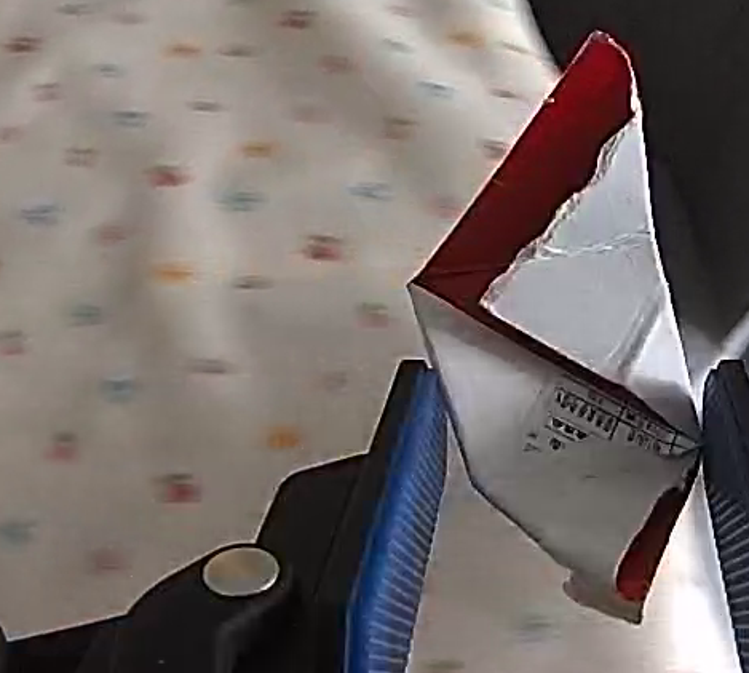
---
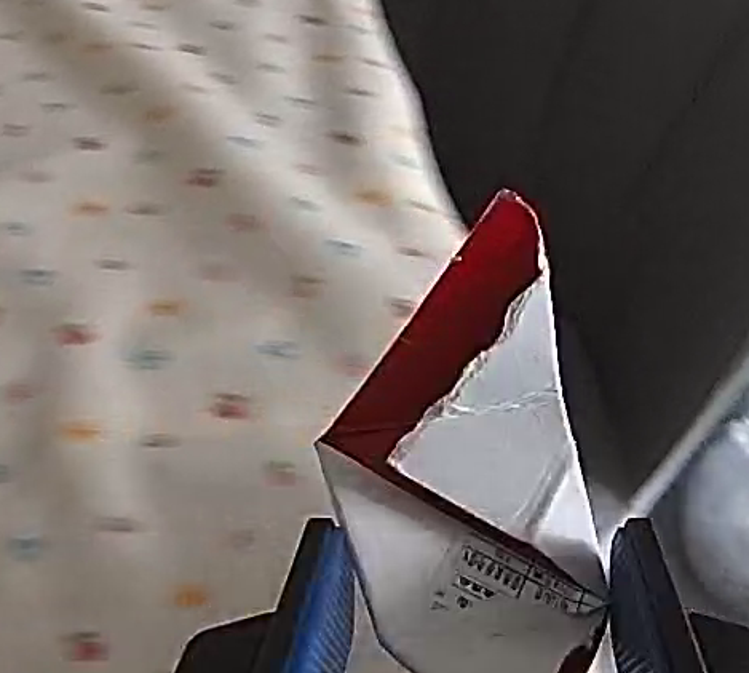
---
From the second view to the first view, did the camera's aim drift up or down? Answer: down
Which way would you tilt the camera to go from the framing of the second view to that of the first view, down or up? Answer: down
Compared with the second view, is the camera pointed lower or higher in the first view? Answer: lower
